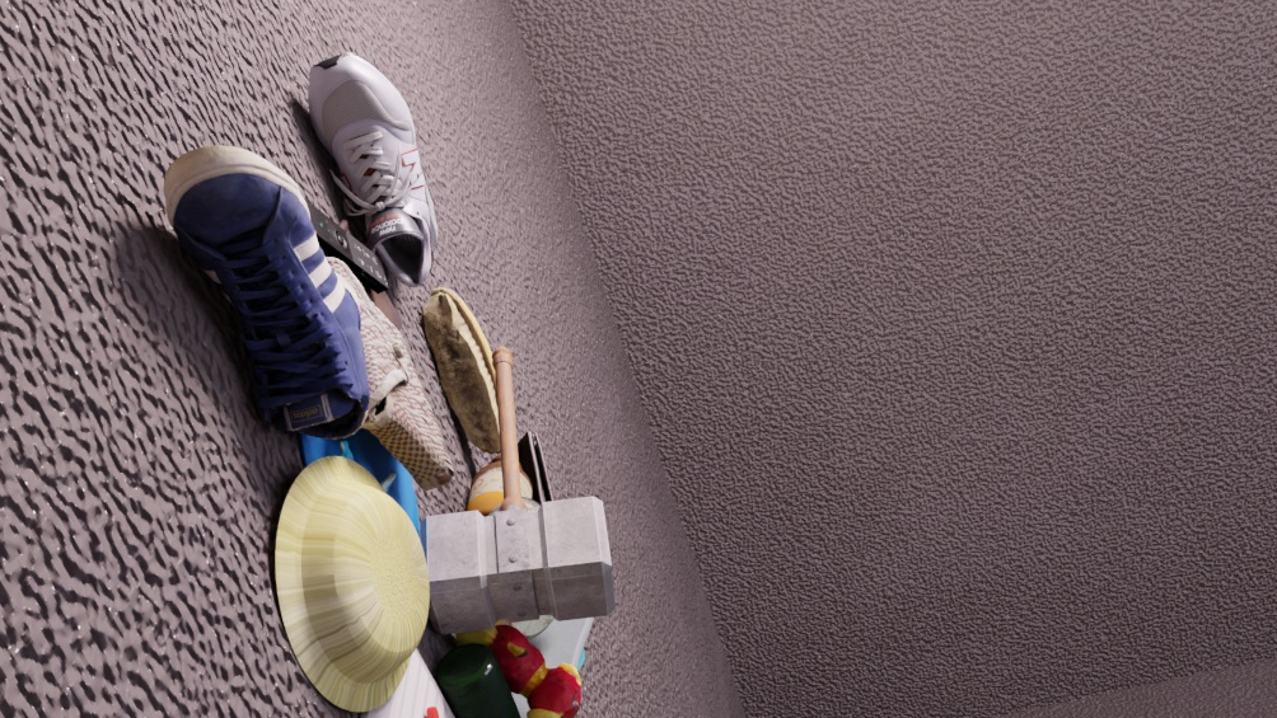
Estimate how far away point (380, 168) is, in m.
1.070
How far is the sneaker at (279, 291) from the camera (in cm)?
78.0
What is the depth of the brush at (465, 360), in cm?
128.7
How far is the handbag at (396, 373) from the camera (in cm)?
95.5
